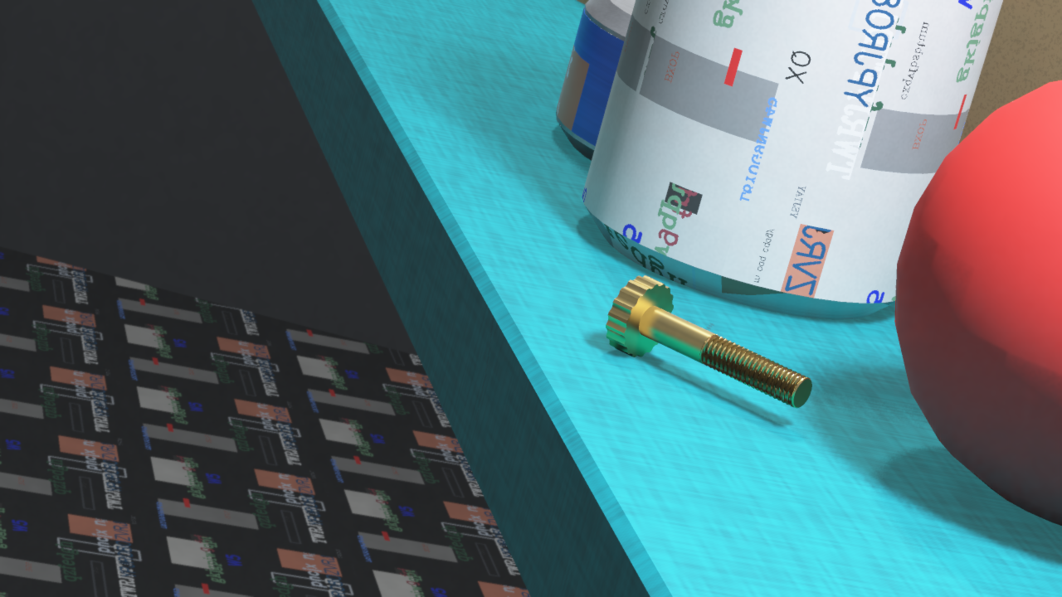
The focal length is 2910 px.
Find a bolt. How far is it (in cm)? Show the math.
Position in the image: (655, 325)
Opposite edges: (612, 304), (809, 394)
Span in the image = √((809 − 612)² + (394 − 304)²) = 217 px
Real span ≈ 4.0 cm
Depth = focal length × real span ÷ span in the image = 2910 × 4.0 ÷ 217 = 53.6 cm
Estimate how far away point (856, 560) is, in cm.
45.4
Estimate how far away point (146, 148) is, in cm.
348.3
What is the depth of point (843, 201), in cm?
57.3
